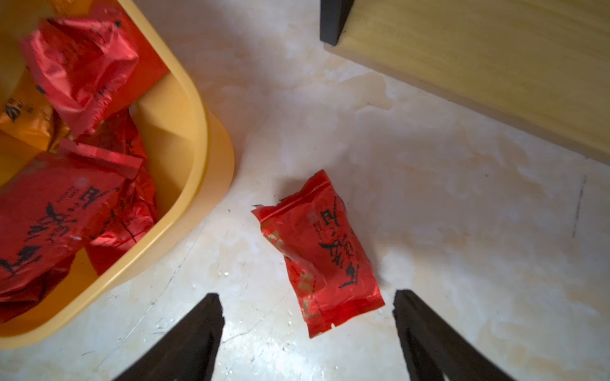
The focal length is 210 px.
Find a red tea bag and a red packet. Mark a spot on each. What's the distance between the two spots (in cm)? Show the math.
Red tea bag: at (92, 58), depth: about 13.9 cm
Red packet: at (306, 228), depth: about 13.7 cm
Offset in the image plane: about 17.4 cm
Depth offset = 13.9 - 13.7 = 0.2 cm
Distance = sqrt(offset in the image plane^2 + depth offset^2) = sqrt(17.4^2 + 0.2^2) = 17.4 cm
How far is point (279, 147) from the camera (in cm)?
16.9
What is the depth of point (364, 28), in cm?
16.3
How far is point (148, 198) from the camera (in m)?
0.15
